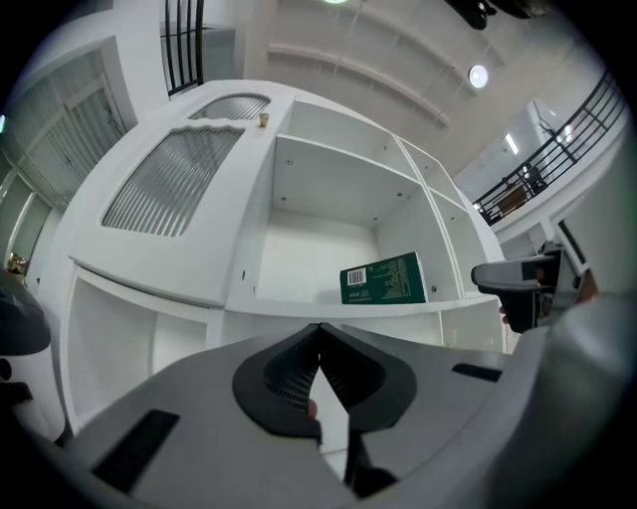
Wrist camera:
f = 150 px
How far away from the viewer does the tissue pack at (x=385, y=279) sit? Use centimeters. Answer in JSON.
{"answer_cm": 25.0}
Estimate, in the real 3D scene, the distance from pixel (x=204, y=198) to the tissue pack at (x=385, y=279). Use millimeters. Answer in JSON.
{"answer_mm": 296}
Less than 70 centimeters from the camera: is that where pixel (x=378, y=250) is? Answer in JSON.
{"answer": true}
